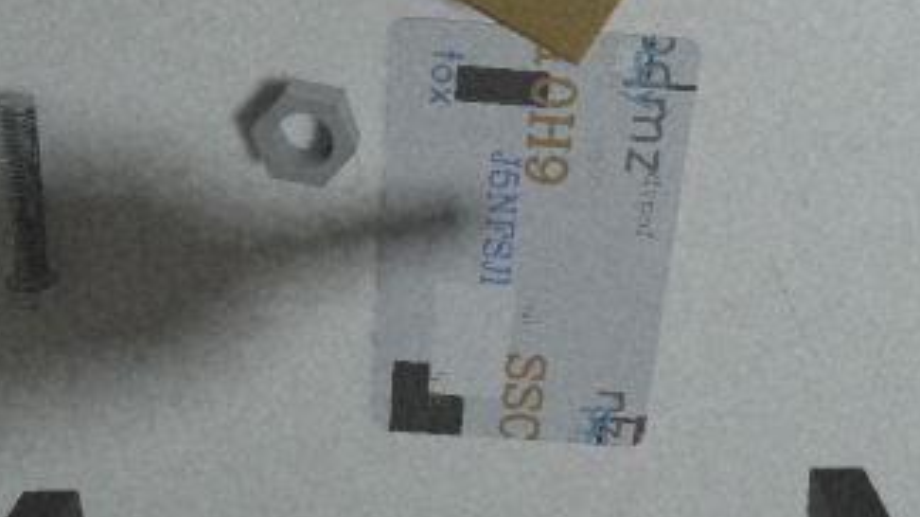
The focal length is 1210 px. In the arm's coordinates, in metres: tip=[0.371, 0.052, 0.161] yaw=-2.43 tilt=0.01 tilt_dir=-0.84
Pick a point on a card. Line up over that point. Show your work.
Card: at (526, 231)
Spot straight below the gripper: (468, 179)
Error right in the image ≈ 0.011 m
Error up in the image ≈ -0.011 m
Image right, in the arm's axes = (cos(yaw), sin(yaw)) = (cos(-2.43), sin(-2.43)) = (-0.757, -0.653)
Image up, in the arm's axes = (-sin(yaw), cos(yaw)) = (0.653, -0.757)
Move = error right × image right + error up × image up = 0.011 × (-0.757, -0.653) + (-0.011) × (0.653, -0.757) = (-0.016, 0.001) m
Target = tip + move = (0.371, 0.052) + (-0.016, 0.001) = (0.355, 0.053) m
Length of the move = √((-0.016)² + 0.001²) = 0.016 m
Lined up before moving (within 0.02 m)? 0.016 < 0.02, so yes
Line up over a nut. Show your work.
Nut: at (293, 157)
Spot straight below the gripper: (468, 179)
Error right in the image ≈ -0.030 m
Error up in the image ≈ 0.008 m
Image right, in the arm's axes = (cos(yaw), sin(yaw)) = (cos(-2.43), sin(-2.43)) = (-0.757, -0.653)
Image up, in the arm's axes = (-sin(yaw), cos(yaw)) = (0.653, -0.757)
Move = error right × image right + error up × image up = -0.030 × (-0.757, -0.653) + 0.008 × (0.653, -0.757) = (0.028, 0.014) m
Target = tip + move = (0.371, 0.052) + (0.028, 0.014) = (0.399, 0.066) m
Length of the move = √(0.028² + 0.014²) = 0.031 m
Lined up before moving (within 0.02 m)? 0.031 ≥ 0.02, so no
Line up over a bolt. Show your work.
Bolt: at (26, 208)
Spot straight below the gripper: (468, 179)
Error right in the image ≈ -0.078 m
Error up in the image ≈ 0.000 m
Image right, in the arm's axes = (cos(yaw), sin(yaw)) = (cos(-2.43), sin(-2.43)) = (-0.757, -0.653)
Image up, in the arm's axes = (-sin(yaw), cos(yaw)) = (0.653, -0.757)
Move = error right × image right + error up × image up = -0.078 × (-0.757, -0.653) + 0.000 × (0.653, -0.757) = (0.059, 0.051) m
Target = tip + move = (0.371, 0.052) + (0.059, 0.051) = (0.430, 0.103) m
Length of the move = √(0.059² + 0.051²) = 0.078 m
Lined up before moving (within 0.02 m)? 0.078 ≥ 0.02, so no
